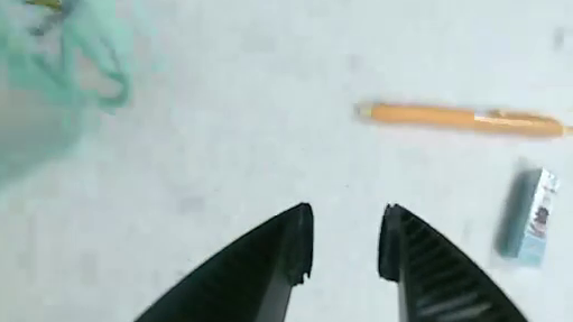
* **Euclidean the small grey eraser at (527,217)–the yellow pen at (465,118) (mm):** 75
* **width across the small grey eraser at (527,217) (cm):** 2.9
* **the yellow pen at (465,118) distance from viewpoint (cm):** 33.5
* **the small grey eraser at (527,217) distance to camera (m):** 0.328
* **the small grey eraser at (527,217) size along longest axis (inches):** 2.6
